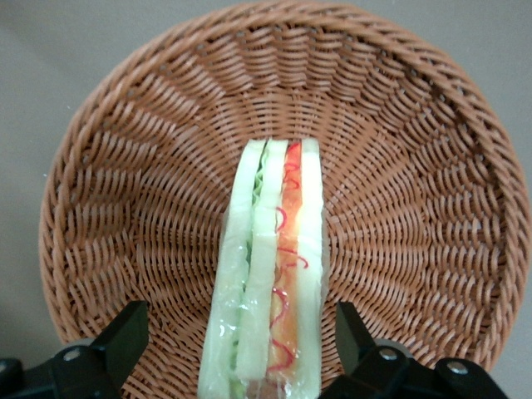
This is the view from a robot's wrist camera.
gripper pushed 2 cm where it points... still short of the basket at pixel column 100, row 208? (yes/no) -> yes
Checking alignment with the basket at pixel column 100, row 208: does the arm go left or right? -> left
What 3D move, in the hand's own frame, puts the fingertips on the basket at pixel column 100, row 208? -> left: 9.8 cm, then up: 4.1 cm, then forward: 5.5 cm
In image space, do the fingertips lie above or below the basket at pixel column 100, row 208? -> below
